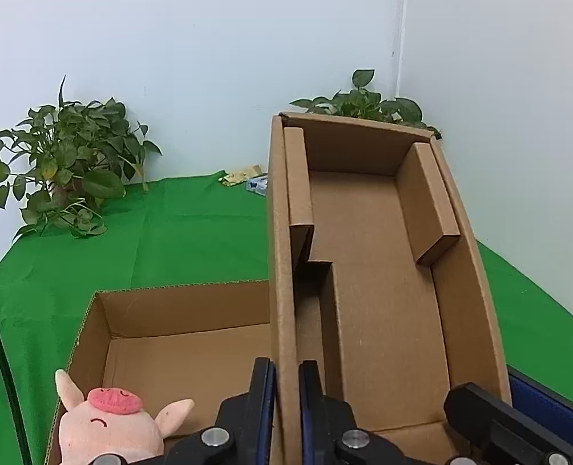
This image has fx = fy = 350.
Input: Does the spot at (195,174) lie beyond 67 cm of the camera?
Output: Yes.
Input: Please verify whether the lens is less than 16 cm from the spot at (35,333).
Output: No.
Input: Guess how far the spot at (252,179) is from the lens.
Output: Approximately 96.3 cm.
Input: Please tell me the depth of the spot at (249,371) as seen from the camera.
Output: Approximately 36.9 cm.
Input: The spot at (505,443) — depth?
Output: Approximately 7.3 cm.
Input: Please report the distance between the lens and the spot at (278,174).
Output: Approximately 14.5 cm.
